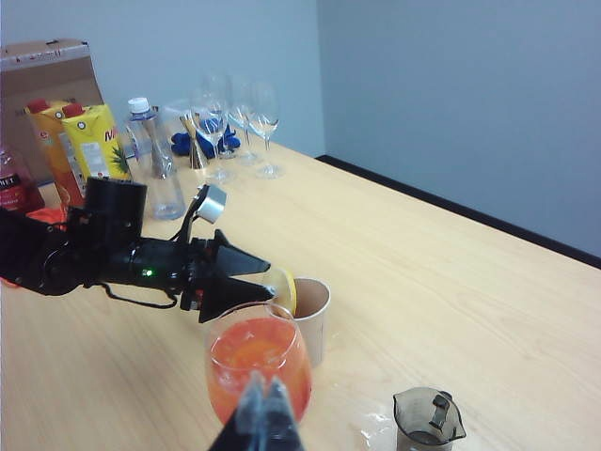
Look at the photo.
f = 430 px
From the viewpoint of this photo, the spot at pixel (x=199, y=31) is 2090 mm away.
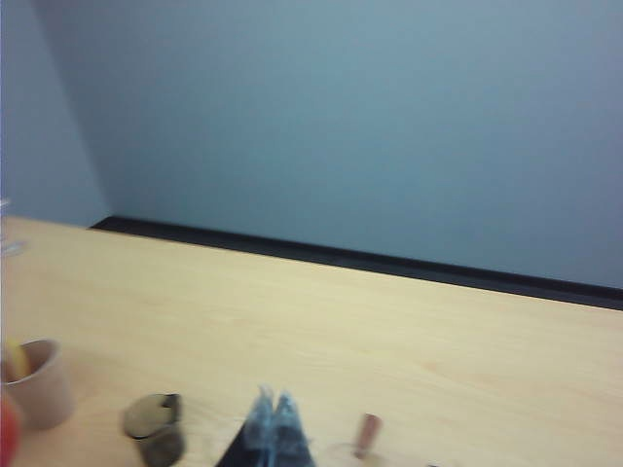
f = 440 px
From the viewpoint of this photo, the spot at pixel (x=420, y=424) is 515 mm away.
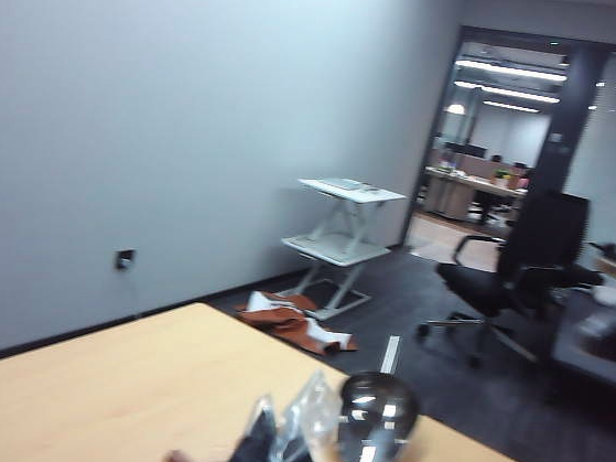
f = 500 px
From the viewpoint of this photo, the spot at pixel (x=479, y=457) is 715 mm away.
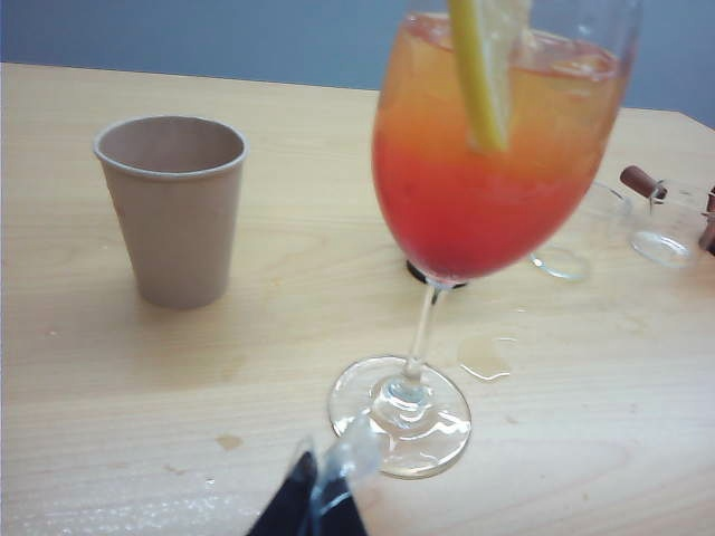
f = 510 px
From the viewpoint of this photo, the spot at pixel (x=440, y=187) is 150 mm away.
